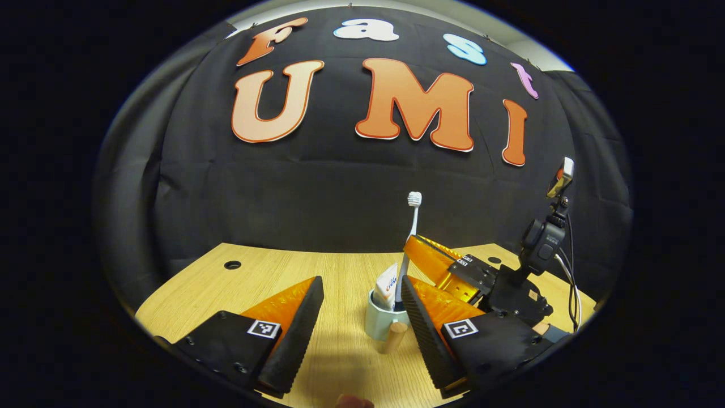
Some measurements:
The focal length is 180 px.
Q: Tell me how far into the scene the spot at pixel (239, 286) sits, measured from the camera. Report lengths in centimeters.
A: 32.7 cm
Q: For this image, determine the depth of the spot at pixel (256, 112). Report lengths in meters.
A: 0.429 m
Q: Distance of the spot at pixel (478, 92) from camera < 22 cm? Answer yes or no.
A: no
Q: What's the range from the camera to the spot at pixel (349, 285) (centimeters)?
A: 39.7 cm
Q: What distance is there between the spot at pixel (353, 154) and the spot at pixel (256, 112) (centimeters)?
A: 36.1 cm
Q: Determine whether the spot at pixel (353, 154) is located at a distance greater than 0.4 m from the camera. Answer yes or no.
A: yes
